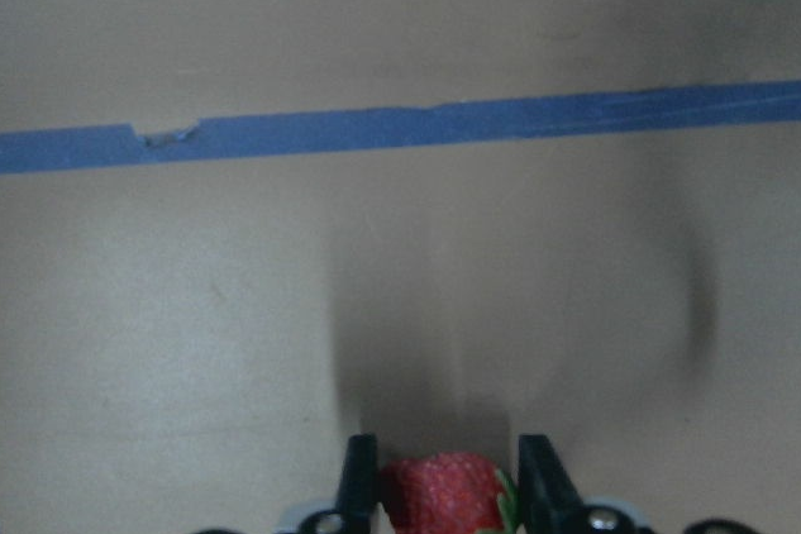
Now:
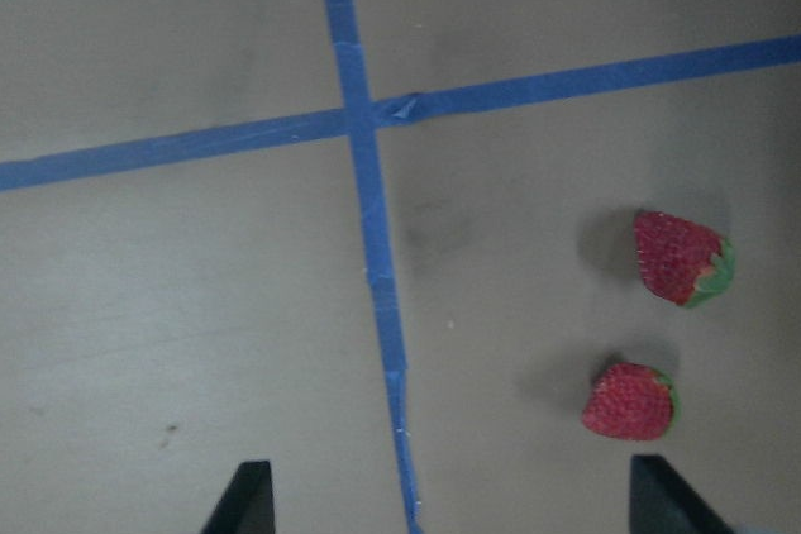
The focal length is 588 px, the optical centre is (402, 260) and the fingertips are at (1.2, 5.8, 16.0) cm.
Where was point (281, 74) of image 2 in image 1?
out of view
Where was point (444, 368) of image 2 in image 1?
out of view
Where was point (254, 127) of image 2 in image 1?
[750, 91]
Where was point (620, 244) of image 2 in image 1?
out of view
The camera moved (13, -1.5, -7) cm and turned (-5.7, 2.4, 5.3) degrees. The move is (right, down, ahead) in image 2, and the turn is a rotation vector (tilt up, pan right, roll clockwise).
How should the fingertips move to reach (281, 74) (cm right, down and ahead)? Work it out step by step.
Same point in image 1: out of view, so can't triangulate
Depth by eye ≈ 21.1 cm
Right of the camera = (x − centre x) × depth / focal length = (281 − 402) × 21.1 / 588 = -4.3 cm
Down from the camera = (y − centre y) × depth / focal length = (74 − 260) × 21.1 / 588 = -6.7 cm
Offset = (right, down, depth) − fingertips = (-4.3, -6.7, 21.1) − (1.2, 5.8, 16.0) = (-5.5, -12.5, 5.1) cm
Is that point where the fingertips would close? no
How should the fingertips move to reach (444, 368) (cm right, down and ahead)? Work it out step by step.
Same point in image 1: out of view, so can't triangulate
Depth by eye ≈ 24.2 cm
Right of the camera = (x − centre x) × depth / focal length = (444 − 402) × 24.2 / 588 = 1.7 cm
Down from the camera = (y − centre y) × depth / focal length = (368 − 260) × 24.2 / 588 = 4.4 cm
Offset = (right, down, depth) − fingertips = (1.7, 4.4, 24.2) − (1.2, 5.8, 16.0) = (0.5, -1.4, 8.2) cm
Is that point where the fingertips would close? no
